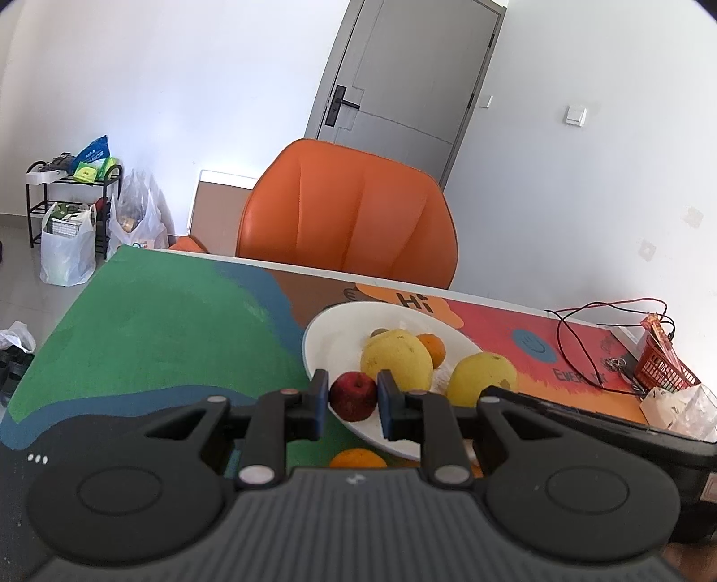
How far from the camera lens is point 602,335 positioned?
0.660m

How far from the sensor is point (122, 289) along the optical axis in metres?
0.302

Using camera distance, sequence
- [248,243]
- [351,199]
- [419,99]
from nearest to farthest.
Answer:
[248,243]
[351,199]
[419,99]

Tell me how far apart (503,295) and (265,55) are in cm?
162.7

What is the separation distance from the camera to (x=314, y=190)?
0.664 m

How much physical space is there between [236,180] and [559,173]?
1530 mm

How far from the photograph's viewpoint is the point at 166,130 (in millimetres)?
1391

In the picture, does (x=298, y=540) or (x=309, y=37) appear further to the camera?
(x=309, y=37)

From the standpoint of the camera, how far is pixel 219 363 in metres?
0.271

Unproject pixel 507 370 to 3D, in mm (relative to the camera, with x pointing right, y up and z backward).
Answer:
(131, -62, -259)

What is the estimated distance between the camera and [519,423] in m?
0.085

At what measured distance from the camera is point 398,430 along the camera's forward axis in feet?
0.333

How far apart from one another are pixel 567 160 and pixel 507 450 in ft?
4.449

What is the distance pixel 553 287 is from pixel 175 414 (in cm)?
125.7

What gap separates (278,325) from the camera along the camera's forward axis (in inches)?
13.53

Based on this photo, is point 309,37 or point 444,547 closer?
point 444,547

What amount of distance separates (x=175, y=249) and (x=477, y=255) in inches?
59.32

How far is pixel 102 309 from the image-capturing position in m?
0.266

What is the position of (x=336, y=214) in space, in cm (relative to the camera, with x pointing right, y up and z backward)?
(-3.8, 18.1, -70.2)

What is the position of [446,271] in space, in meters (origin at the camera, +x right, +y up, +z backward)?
(0.203, 0.059, -0.716)

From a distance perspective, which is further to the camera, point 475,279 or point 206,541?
point 475,279

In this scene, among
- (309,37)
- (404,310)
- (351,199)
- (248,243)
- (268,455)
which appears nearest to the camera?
(268,455)

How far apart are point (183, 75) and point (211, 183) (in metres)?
0.632
